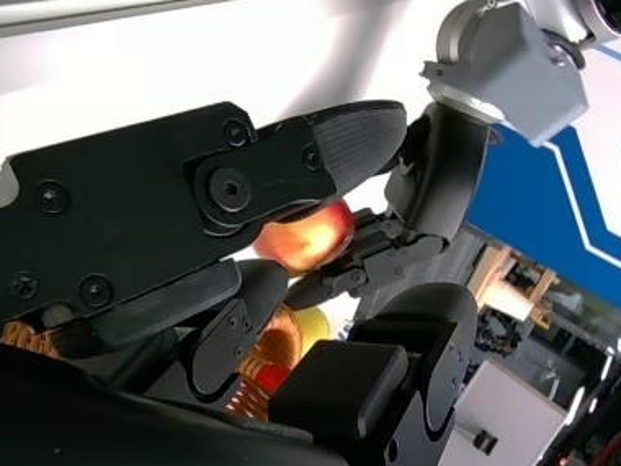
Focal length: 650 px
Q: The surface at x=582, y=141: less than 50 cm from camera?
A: Nope.
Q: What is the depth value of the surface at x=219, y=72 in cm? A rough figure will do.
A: 33 cm.
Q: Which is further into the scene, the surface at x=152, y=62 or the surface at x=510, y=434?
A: The surface at x=510, y=434.
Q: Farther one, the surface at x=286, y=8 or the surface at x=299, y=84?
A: The surface at x=299, y=84.
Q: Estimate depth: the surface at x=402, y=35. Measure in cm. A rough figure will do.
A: 51 cm.
